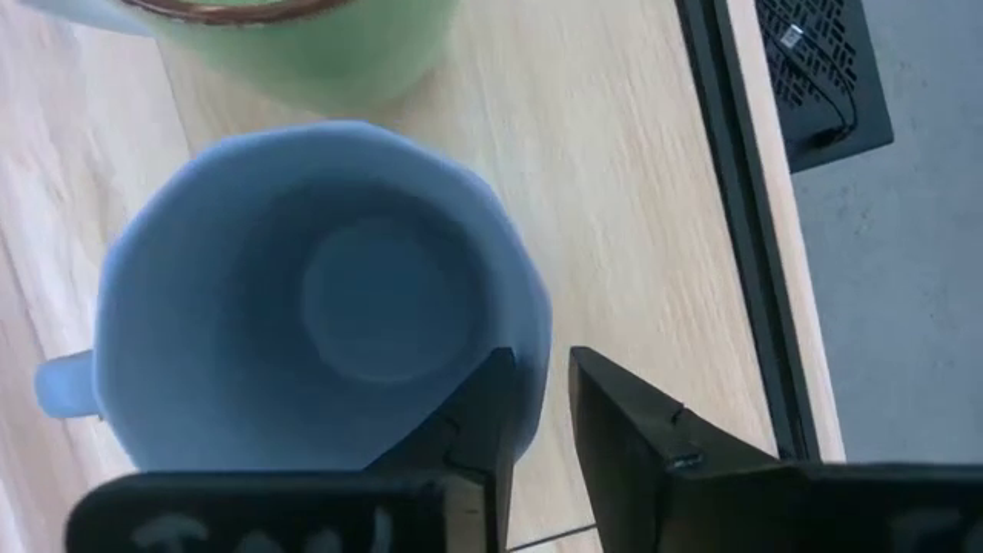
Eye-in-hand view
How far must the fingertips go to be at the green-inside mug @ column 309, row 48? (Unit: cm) 8.3 cm.
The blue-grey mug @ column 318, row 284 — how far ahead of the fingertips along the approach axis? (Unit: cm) That'd be 7.1 cm.
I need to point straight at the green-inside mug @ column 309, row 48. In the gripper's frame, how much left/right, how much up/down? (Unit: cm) Shift 4.9 cm to the left and 6.4 cm up.
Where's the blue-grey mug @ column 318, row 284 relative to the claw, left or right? Left, as far as I can tell.
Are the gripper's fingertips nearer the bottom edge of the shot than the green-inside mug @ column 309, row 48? Yes.
